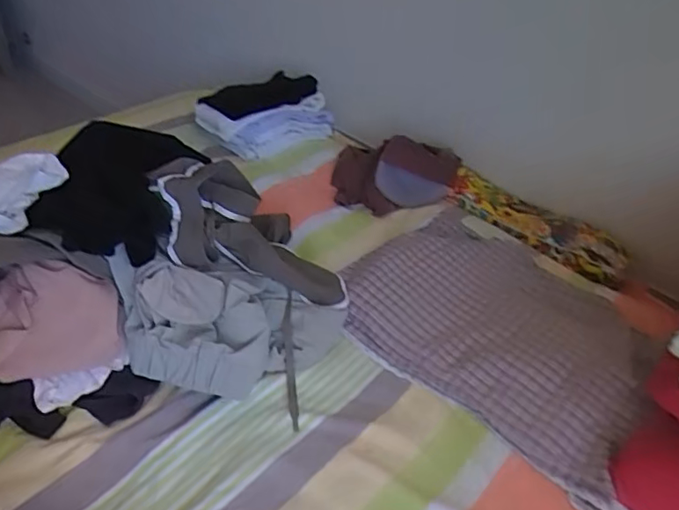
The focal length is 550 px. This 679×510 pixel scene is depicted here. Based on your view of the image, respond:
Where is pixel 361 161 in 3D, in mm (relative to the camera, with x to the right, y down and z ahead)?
(41, -177, 1037)

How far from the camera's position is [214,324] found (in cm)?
64.3

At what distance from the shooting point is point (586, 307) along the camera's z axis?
80.2cm

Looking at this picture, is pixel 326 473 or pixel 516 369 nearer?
pixel 326 473

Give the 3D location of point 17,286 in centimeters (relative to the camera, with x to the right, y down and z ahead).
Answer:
(-37.0, 3.6, 63.0)

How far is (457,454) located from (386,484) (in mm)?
92

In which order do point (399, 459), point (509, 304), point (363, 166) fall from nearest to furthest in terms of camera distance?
point (399, 459), point (509, 304), point (363, 166)

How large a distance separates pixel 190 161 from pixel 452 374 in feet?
1.579

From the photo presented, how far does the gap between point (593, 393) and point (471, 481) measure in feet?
0.662

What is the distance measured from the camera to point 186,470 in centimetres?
56.8

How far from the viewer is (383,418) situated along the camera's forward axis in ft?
2.137

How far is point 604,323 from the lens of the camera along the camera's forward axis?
0.778 metres

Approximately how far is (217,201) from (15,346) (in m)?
0.312

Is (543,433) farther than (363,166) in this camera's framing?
No

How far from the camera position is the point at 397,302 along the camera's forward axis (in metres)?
0.784

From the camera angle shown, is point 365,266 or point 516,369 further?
point 365,266

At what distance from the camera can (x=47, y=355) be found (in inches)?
23.79

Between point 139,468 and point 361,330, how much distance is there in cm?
32.6

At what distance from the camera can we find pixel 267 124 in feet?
3.520

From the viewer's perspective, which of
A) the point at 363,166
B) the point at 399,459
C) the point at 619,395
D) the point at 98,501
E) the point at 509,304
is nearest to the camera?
the point at 98,501

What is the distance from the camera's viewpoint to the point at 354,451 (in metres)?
0.613

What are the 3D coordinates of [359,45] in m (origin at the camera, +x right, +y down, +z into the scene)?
(0.022, -0.232, 0.608)

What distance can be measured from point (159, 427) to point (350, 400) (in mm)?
220
